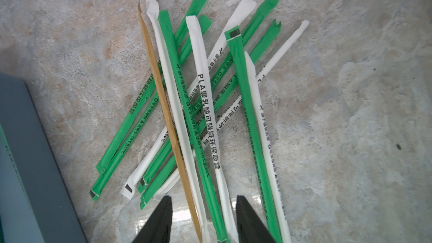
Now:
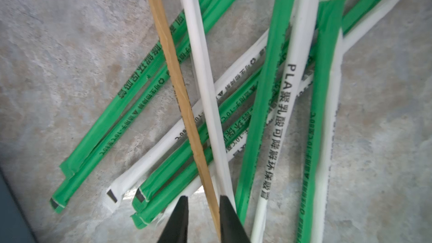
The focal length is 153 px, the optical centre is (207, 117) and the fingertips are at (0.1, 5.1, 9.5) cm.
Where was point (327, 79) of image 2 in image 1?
[248, 86]
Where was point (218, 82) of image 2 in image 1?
[187, 93]
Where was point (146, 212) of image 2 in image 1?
[146, 193]
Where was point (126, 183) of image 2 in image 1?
[137, 175]
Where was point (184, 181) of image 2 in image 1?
[171, 166]
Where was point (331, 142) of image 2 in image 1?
[263, 127]
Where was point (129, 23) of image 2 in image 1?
[136, 69]
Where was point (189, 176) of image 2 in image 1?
[173, 162]
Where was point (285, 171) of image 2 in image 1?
[249, 152]
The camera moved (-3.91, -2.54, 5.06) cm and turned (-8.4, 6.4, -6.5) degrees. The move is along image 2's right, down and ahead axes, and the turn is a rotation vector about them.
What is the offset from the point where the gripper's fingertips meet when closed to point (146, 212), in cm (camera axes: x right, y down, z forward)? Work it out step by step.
Match in image 1: (146, 193)
Lens distortion: small
Without the rotation = (146, 193) rotated by (8.4, -6.4, 6.5) degrees = (122, 162)
Parallax in y = 162 − 212 = -50 px
Pixels from centre = 162 − 117 = 45 px
Depth = (focal length × move down − pixels from centre × move ahead) / parallax = (153 × (-2.54) − 45 × 5.06) / (-50) = (-388.62 − 227.7) / (-50) = -616.32 / (-50) = 12.3 cm
Right of the camera ≈ -4.9 cm
Down from the camera ≈ 7.1 cm
From the fingertips = (right, down, depth) − fingertips = (-4.9, 7.1, 12.3) − (0.1, 5.1, 9.5) = (-5.0, 2.0, 2.8) cm
Would closing now pinch that exact spot? no
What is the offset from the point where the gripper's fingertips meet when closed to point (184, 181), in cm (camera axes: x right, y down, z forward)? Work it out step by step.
Match in image 1: (171, 166)
Lens distortion: small
Without the rotation = (171, 166) rotated by (8.4, -6.4, 6.5) degrees = (150, 138)
Parallax in y = 138 − 181 = -43 px
Pixels from centre = 138 − 117 = 21 px
Depth = (focal length × move down − pixels from centre × move ahead) / parallax = (153 × (-2.54) − 21 × 5.06) / (-43) = (-388.62 − 106.26) / (-43) = -494.88 / (-43) = 11.5 cm
Right of the camera ≈ -1.7 cm
Down from the camera ≈ 4.5 cm
From the fingertips = (right, down, depth) − fingertips = (-1.7, 4.5, 11.5) − (0.1, 5.1, 9.5) = (-1.8, -0.6, 2.0) cm
Would closing now pinch that exact spot? no
